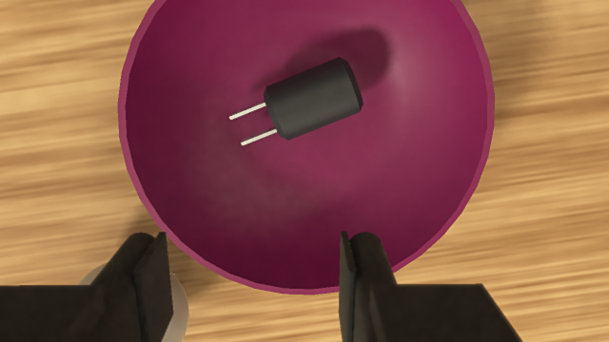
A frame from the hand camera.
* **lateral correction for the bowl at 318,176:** right
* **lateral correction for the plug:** right
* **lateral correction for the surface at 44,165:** left
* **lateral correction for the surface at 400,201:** right
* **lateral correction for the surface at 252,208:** left
